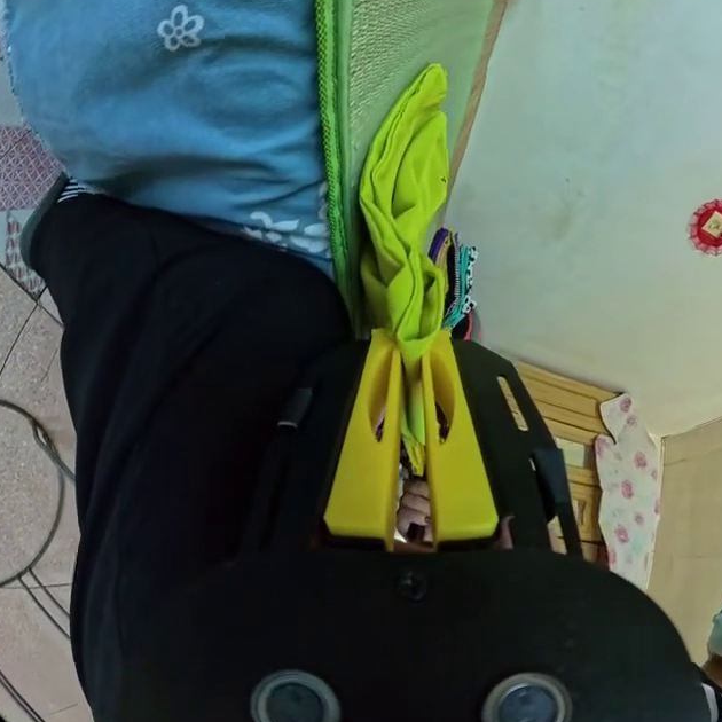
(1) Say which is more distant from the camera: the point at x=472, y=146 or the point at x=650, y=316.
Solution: point at x=650, y=316
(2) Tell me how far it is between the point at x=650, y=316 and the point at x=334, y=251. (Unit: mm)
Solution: 1889
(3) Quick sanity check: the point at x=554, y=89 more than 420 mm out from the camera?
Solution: yep
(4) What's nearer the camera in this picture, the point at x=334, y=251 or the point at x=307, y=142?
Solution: point at x=307, y=142
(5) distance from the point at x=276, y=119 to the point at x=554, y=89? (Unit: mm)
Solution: 1142
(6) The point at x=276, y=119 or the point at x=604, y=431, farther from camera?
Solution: point at x=604, y=431
